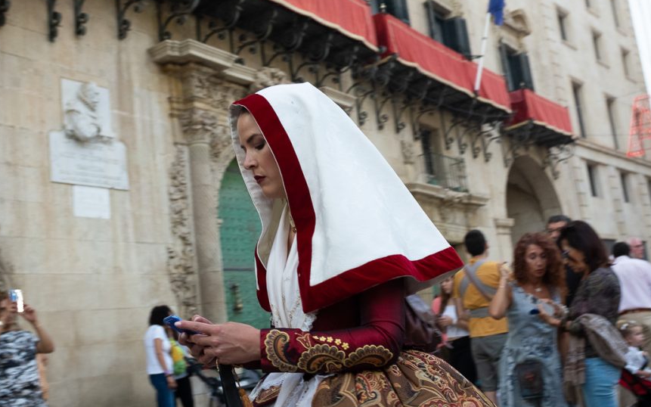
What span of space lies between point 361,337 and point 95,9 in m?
7.63

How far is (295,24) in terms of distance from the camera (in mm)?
10520

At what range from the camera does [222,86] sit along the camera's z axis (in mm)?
9450

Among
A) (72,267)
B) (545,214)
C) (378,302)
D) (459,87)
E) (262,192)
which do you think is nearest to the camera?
(378,302)

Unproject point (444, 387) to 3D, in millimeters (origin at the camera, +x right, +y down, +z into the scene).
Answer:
(283, 438, 1643)

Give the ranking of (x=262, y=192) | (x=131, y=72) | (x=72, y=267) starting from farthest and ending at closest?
(x=131, y=72) > (x=72, y=267) > (x=262, y=192)

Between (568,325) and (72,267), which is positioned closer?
(568,325)

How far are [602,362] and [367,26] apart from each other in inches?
341

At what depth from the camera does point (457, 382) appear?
1730 mm

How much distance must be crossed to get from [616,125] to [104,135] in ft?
71.1

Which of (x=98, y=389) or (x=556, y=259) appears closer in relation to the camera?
(x=556, y=259)

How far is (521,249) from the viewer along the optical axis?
4.78 meters

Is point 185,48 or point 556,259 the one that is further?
point 185,48

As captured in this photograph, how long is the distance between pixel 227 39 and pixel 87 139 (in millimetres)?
3282

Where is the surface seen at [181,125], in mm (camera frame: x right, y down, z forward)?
(-1886, -1022, 8962)

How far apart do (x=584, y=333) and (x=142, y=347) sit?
511cm

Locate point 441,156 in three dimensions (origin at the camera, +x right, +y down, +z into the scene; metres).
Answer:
(2.61, -1.06, 15.43)

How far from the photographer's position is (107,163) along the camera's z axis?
782 cm

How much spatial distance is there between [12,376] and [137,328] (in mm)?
2636

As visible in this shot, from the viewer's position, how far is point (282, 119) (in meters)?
1.73

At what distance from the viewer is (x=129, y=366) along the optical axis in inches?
299

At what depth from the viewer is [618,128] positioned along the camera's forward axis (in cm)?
2503

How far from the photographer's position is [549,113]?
1834 centimetres
